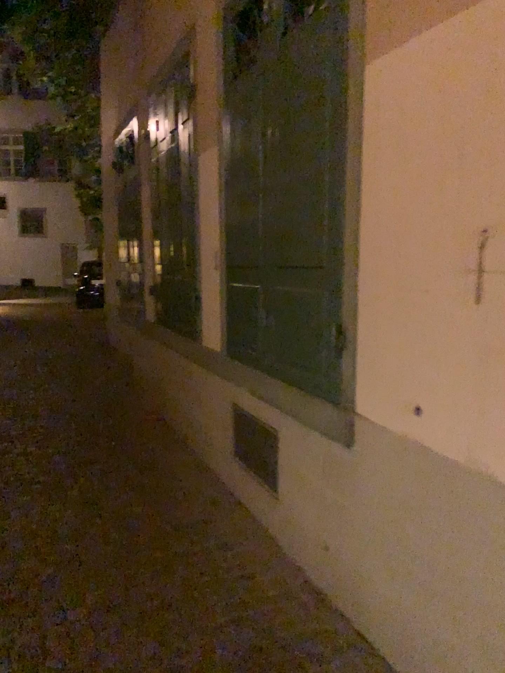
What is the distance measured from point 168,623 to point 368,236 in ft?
5.76

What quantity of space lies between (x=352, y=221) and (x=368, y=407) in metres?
0.75

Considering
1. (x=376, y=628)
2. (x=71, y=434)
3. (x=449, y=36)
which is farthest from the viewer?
(x=71, y=434)

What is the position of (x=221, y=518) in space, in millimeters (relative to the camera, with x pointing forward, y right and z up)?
(3203, -174, -1074)

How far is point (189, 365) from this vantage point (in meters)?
4.50

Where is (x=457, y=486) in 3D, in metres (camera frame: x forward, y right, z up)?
(1.72, 0.63, -0.48)

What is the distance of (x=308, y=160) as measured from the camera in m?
2.52

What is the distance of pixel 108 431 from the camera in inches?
188

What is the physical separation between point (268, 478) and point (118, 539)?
0.86 metres

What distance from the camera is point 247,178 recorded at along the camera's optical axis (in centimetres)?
318

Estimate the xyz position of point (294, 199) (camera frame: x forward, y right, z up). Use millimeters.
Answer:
(2654, 203, 610)

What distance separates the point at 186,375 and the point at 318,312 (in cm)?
231

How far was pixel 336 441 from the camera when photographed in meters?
2.36

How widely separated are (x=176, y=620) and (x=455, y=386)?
5.00 ft

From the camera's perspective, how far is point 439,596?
71.5 inches

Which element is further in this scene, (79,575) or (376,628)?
(79,575)

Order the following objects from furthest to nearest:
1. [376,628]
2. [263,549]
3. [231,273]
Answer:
[231,273] > [263,549] > [376,628]

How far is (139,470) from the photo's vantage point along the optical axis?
3.95 meters

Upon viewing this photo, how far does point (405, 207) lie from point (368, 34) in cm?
72

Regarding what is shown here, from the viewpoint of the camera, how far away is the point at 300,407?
2.61 meters

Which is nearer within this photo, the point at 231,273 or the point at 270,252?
the point at 270,252

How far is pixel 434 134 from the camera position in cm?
172

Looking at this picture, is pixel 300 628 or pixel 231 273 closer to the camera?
pixel 300 628
